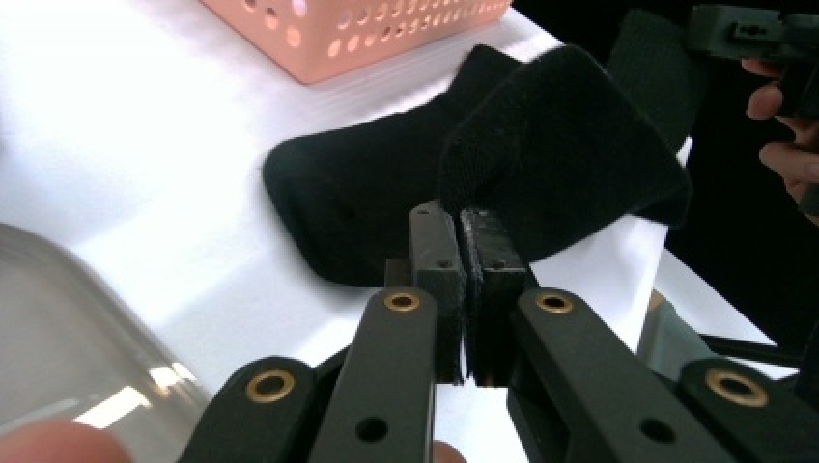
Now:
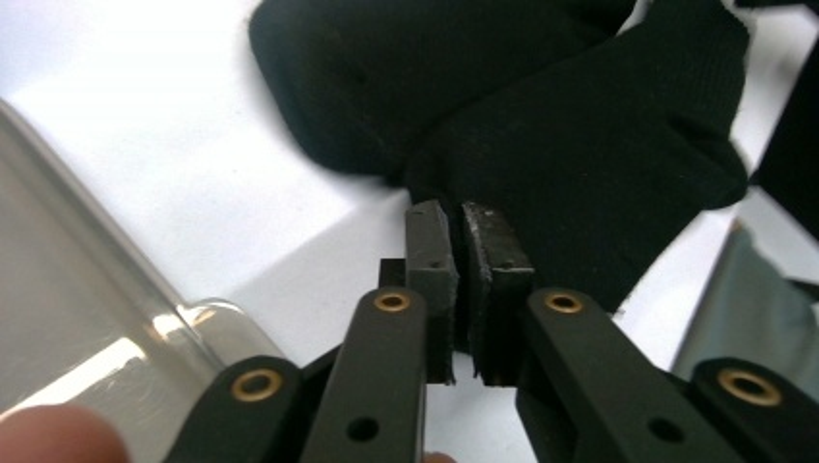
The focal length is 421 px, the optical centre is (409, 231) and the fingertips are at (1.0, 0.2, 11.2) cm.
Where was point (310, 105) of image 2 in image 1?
[319, 234]
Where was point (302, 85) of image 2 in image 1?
[312, 219]
